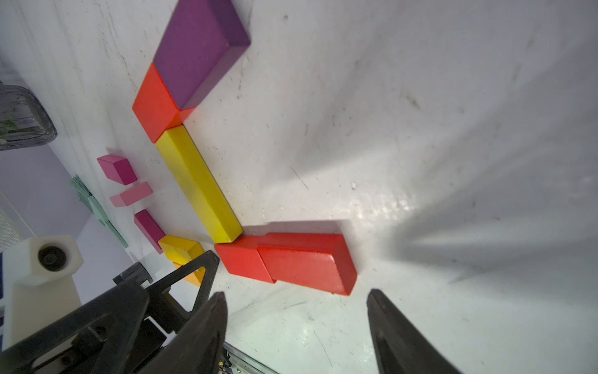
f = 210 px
What is the full left/right, up/down, forward/back move of the jaws toward the dark purple block at (x=204, y=42)? Answer in a sentence.
Relative to the jaws and in their own frame, the dark purple block at (x=204, y=42) is 0.041 metres to the left, 0.098 metres up and 0.045 metres forward.
To point directly at the yellow block at (x=181, y=156), which way does the arm need to shift in the wrist camera view, upward or downward? Answer in a sentence.
The gripper, to aim squarely at the yellow block at (x=181, y=156), must move in the image up.
Left/right offset of the pink block at (x=115, y=165) with respect to the end effector? Answer in a sentence.
Compared with the fingertips, the pink block at (x=115, y=165) sits off to the side by 0.215 metres to the left.
Along the gripper's pointing direction, how far is the fingertip plane from the pink block at (x=115, y=165)? Answer in a sentence.
Along the tool axis, the pink block at (x=115, y=165) sits beyond the tool tip by 0.166 metres.
Q: how far are the fingertips from the red block at (x=308, y=260)? Answer in a sentence.
The distance separating the red block at (x=308, y=260) from the fingertips is 0.026 metres.
